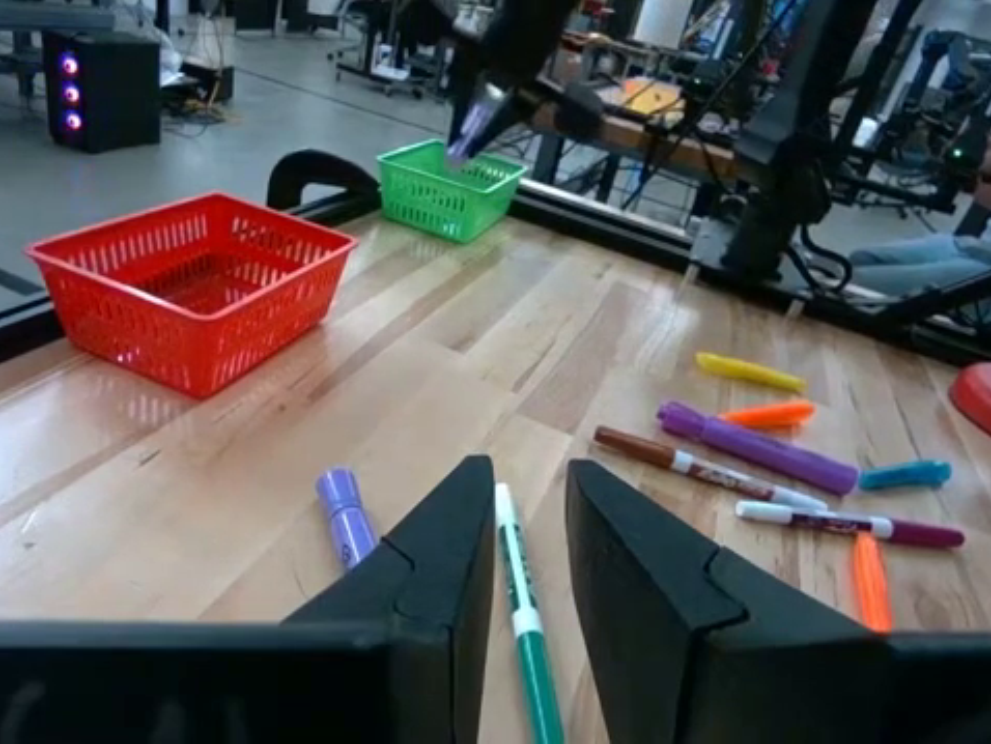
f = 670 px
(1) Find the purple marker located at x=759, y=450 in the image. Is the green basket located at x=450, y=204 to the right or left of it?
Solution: left
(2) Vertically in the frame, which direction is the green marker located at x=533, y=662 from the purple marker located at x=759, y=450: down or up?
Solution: down
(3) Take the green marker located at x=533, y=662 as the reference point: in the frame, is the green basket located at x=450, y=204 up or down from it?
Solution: up
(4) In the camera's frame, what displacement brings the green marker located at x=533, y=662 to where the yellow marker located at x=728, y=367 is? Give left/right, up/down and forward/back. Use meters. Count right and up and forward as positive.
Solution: (0.174, 0.112, 0.279)
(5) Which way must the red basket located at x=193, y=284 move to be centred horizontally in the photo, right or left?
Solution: right
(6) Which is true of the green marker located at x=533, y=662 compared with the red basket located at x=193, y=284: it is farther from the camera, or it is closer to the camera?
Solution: closer
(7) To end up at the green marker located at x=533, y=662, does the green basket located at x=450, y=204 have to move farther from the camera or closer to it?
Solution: closer
